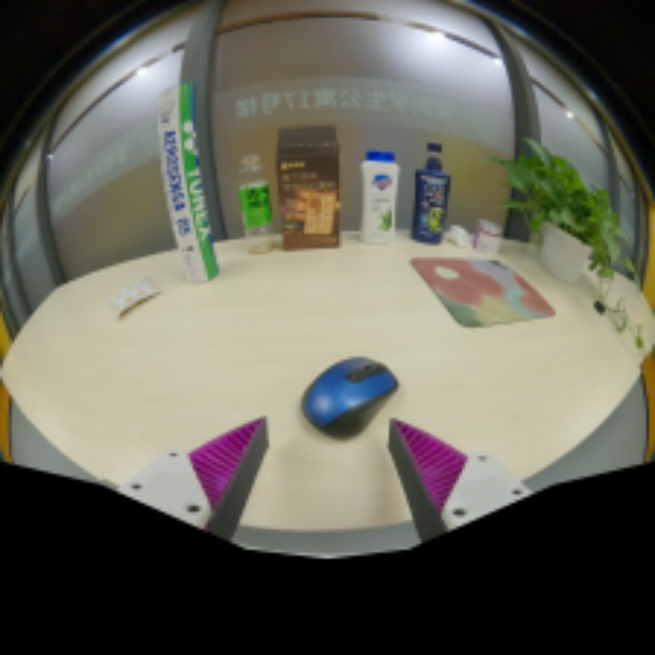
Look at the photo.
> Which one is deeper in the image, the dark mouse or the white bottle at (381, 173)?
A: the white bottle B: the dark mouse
A
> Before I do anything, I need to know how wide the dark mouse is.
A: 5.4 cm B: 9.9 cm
A
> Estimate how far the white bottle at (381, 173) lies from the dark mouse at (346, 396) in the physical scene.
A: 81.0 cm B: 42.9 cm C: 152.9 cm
B
